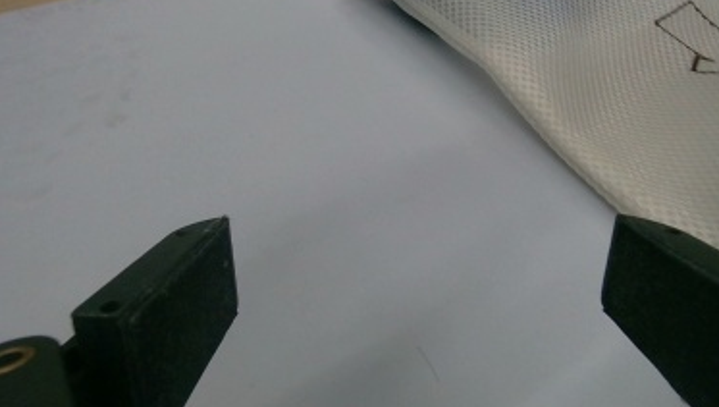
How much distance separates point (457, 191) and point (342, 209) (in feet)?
0.173

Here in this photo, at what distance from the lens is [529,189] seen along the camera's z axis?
0.610ft

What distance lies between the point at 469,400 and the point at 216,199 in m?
0.137

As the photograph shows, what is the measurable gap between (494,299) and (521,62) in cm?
12.5

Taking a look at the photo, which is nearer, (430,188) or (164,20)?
(430,188)

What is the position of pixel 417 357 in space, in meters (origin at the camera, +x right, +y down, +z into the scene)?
(0.020, 0.054, 0.145)

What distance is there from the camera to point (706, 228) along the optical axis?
0.161 meters

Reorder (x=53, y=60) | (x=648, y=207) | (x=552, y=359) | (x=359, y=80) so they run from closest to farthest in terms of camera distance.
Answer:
(x=552, y=359) → (x=648, y=207) → (x=359, y=80) → (x=53, y=60)

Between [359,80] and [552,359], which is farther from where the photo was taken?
[359,80]

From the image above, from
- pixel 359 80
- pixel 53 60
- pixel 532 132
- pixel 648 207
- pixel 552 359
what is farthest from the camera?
pixel 53 60

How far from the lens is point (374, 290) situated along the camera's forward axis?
6.37 inches

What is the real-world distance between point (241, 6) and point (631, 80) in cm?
26.1

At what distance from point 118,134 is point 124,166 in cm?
2.8

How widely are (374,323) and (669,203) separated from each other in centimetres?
13.5

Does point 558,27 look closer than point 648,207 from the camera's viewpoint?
No

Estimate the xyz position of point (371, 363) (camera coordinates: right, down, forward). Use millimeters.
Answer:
(4, 56, 145)

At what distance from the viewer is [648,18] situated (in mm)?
245

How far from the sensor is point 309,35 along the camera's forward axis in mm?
279

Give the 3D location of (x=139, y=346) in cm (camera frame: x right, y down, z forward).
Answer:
(-3.2, 2.1, 6.2)

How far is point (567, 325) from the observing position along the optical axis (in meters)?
0.147

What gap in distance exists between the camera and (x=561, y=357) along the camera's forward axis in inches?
5.53

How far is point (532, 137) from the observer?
0.674 ft

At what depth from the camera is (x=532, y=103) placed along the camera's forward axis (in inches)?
8.00
